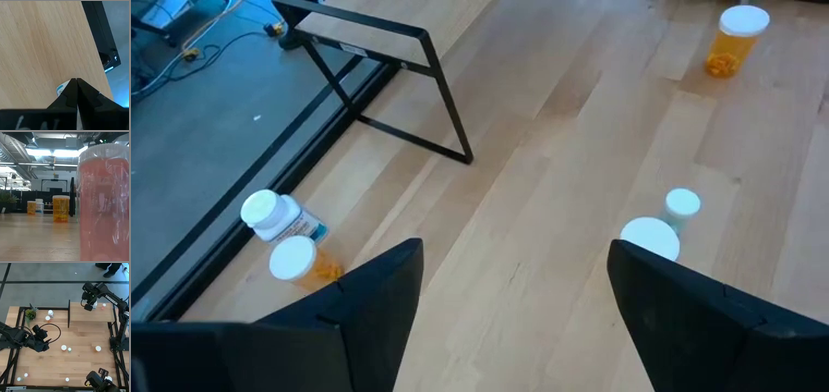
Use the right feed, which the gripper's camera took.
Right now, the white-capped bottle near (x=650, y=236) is 0.216m from the gripper tips.
